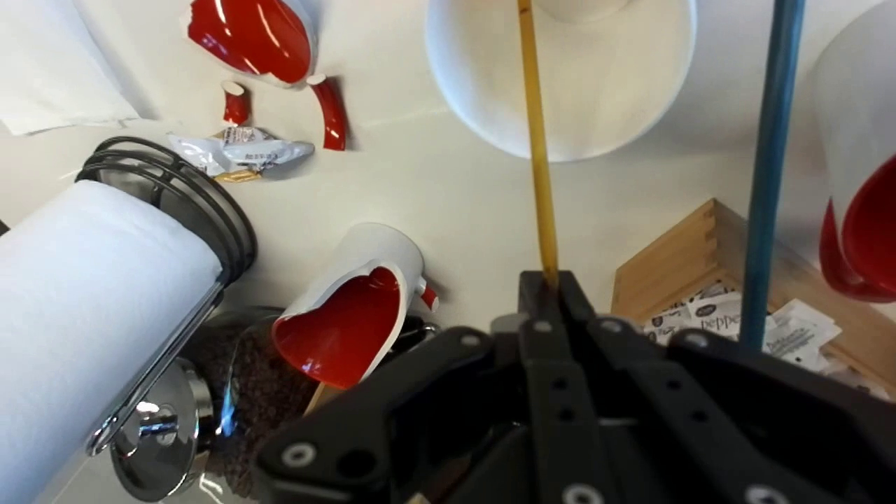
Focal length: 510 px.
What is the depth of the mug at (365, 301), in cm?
40.4
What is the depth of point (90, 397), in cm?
35.8
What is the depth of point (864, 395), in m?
0.101
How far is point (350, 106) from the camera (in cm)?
35.2
